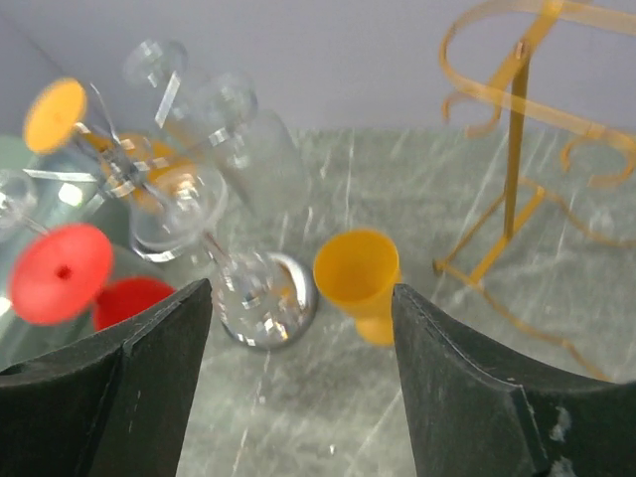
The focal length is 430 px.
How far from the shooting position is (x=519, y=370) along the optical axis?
0.247 feet

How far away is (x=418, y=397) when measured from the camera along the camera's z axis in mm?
108

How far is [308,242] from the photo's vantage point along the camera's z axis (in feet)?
2.133

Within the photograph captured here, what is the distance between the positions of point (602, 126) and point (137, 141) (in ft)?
1.956

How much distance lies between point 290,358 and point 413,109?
40.9cm

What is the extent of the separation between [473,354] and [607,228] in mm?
554

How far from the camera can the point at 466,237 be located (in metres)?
0.576

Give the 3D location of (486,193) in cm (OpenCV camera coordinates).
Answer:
(23.5, -6.3, 60.1)

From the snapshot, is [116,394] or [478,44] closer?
[116,394]

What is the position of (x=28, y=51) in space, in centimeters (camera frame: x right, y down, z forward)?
(-52.5, -33.9, 76.8)

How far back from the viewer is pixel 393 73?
2.002ft

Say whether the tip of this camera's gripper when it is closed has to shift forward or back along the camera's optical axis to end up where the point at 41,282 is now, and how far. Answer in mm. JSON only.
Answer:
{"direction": "forward", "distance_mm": 147}

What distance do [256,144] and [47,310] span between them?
192 mm

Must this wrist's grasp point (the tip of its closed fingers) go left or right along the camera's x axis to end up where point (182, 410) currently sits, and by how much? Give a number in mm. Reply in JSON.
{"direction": "left", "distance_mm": 31}

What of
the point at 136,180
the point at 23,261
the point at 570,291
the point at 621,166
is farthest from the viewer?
the point at 621,166

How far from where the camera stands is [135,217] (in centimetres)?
29.8

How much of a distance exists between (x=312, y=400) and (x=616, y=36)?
0.554 metres

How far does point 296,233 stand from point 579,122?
1.412 ft

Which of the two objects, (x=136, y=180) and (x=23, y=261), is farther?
(x=136, y=180)

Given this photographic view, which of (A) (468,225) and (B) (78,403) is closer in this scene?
(B) (78,403)

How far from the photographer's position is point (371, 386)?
0.530 metres

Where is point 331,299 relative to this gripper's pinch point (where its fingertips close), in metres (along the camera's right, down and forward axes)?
(0.020, 0.042, 0.276)

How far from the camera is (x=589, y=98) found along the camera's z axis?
0.559 metres

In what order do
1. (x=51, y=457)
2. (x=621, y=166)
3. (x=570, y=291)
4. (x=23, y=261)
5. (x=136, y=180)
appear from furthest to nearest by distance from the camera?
1. (x=621, y=166)
2. (x=570, y=291)
3. (x=136, y=180)
4. (x=23, y=261)
5. (x=51, y=457)

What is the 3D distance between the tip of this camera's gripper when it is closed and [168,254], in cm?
17.5

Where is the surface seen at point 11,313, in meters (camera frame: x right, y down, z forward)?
(-0.383, 0.094, 0.531)

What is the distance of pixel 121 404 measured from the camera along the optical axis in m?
0.082
